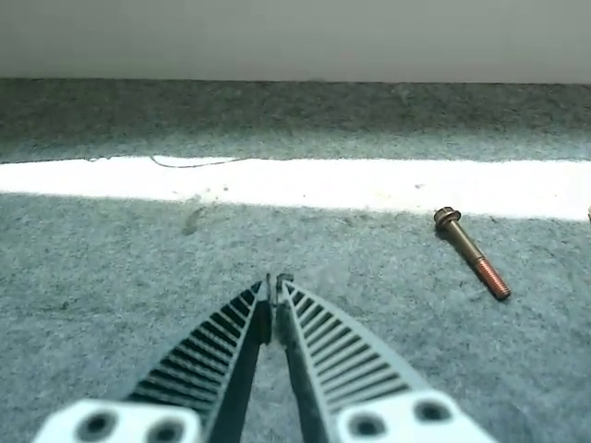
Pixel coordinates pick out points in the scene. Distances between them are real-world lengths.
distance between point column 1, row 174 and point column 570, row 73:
57.5 cm
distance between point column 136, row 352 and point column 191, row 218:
10.8 cm
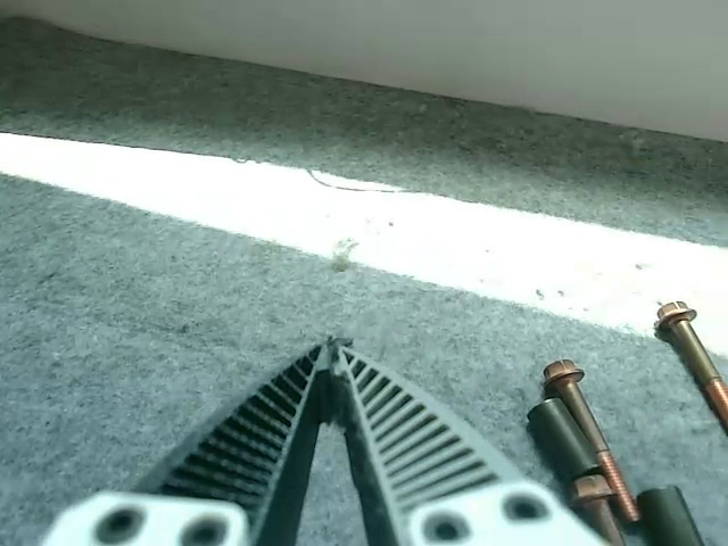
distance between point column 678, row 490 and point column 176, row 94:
42.7 cm
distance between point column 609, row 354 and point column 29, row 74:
49.2 cm
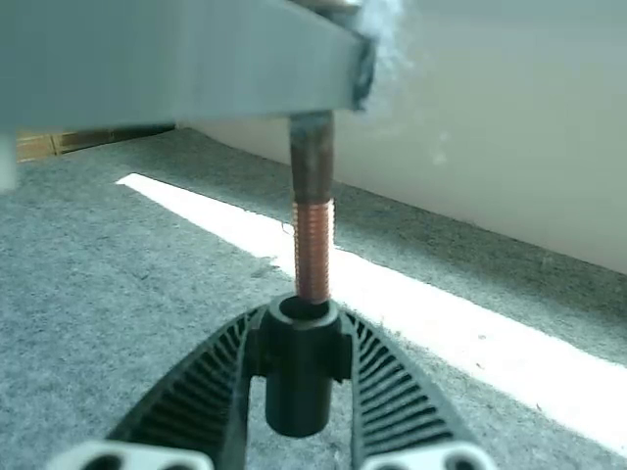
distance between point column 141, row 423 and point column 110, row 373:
23.1 cm
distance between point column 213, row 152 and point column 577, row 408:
55.1 cm
